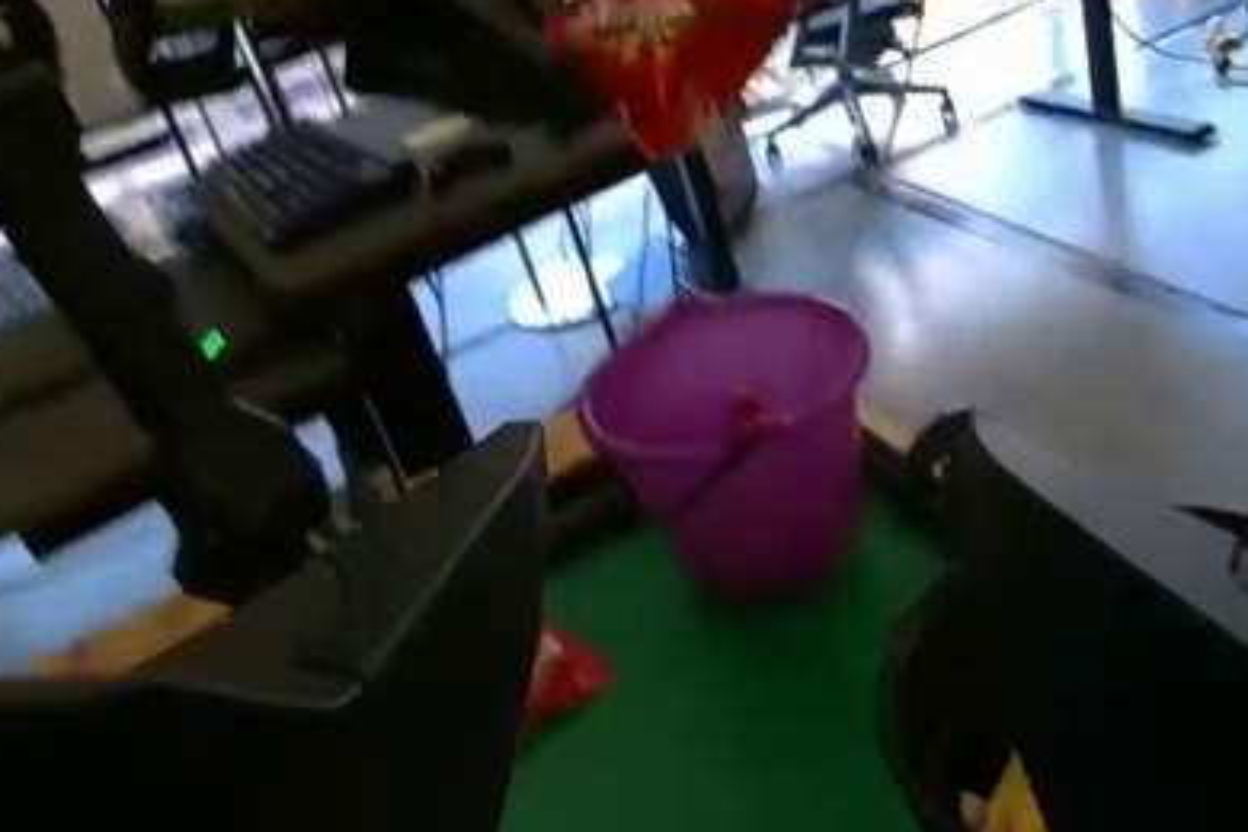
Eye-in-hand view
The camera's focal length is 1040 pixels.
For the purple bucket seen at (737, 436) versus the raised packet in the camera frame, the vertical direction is down.
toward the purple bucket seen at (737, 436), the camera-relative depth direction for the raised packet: farther
